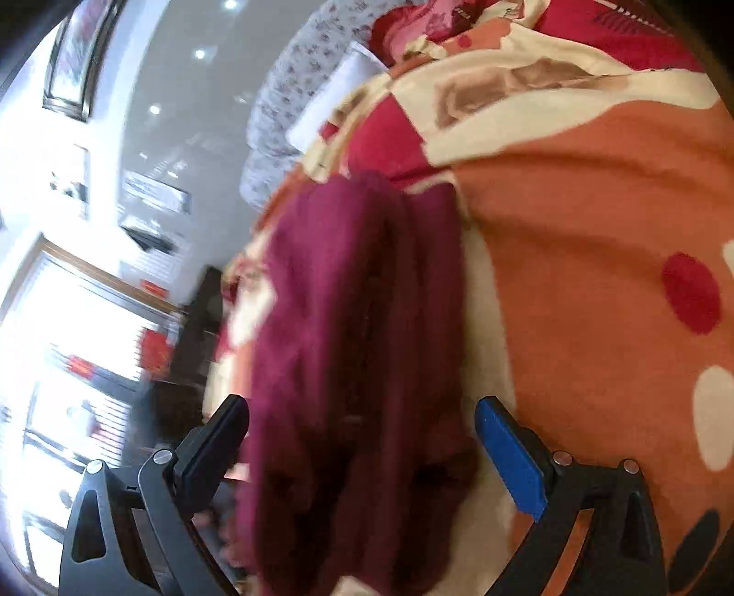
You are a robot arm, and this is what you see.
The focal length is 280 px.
Could you work out the distance between the surface at x=272, y=116 and the surface at x=478, y=158?
[a] 934 mm
[b] 4914 mm
[c] 2826 mm
[d] 1625 mm
[a]
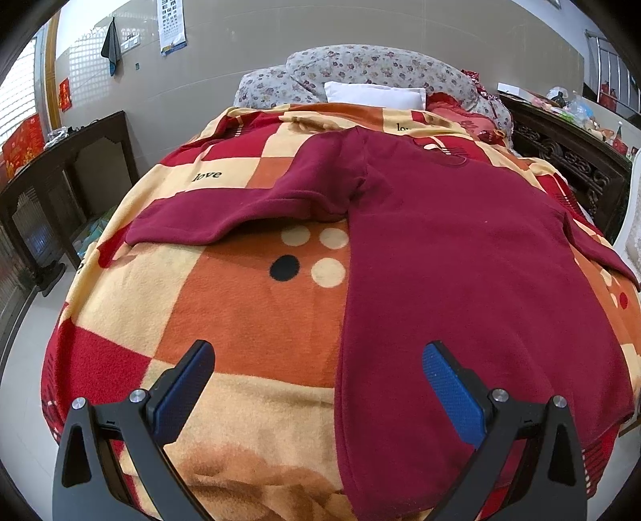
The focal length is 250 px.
Could you work out the distance between the surface at x=469, y=175 and the surface at x=339, y=431?
[a] 176 mm
[b] 385 mm
[c] 260 mm
[b]
